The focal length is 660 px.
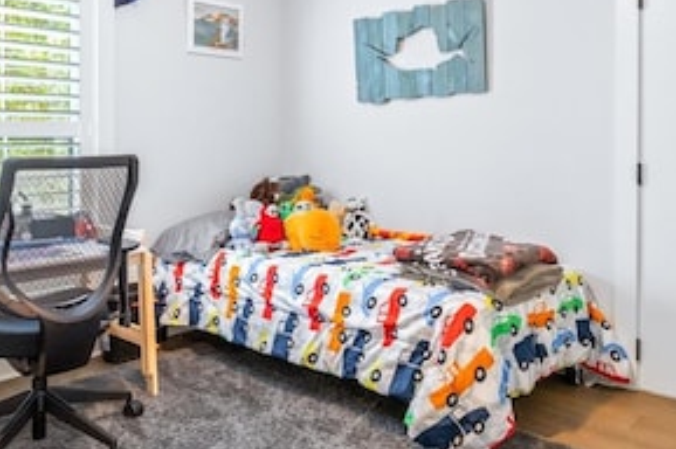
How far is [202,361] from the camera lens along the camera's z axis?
11.7 feet

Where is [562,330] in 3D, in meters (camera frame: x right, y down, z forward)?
(0.99, 0.45, 2.98)

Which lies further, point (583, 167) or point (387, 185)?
point (387, 185)

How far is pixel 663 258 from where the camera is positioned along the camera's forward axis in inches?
119

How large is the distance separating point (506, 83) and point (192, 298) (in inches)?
79.3

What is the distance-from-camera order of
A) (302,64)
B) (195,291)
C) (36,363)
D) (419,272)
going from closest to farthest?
(36,363) < (419,272) < (195,291) < (302,64)

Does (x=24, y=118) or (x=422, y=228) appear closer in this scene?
(x=24, y=118)

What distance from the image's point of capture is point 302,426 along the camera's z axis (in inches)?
110

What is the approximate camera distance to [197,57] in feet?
13.2

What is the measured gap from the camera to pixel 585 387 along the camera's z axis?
3227 mm

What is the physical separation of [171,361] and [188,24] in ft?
6.44

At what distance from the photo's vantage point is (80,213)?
2422 mm

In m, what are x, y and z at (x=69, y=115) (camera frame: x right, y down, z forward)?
(-1.43, -0.59, 3.45)

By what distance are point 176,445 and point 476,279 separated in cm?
133

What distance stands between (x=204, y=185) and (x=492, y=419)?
239 centimetres

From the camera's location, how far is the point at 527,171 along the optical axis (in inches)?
136

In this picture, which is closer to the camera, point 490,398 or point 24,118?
point 490,398

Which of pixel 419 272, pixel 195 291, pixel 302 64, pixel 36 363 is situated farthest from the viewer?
pixel 302 64

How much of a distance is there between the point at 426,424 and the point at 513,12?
2117 mm

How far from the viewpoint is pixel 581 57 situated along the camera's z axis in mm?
3153

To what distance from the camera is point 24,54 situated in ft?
10.6

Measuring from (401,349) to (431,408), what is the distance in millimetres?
262

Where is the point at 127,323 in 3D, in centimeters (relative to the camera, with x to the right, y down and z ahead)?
(-93, 42, 302)
